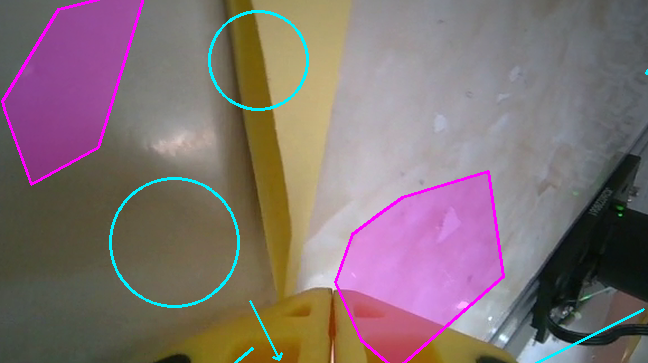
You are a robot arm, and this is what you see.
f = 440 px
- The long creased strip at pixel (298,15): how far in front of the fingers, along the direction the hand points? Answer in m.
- 0.005 metres
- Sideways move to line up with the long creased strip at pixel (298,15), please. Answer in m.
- 0.006 metres left
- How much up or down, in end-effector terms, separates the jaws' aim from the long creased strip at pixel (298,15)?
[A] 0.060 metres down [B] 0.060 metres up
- [B]
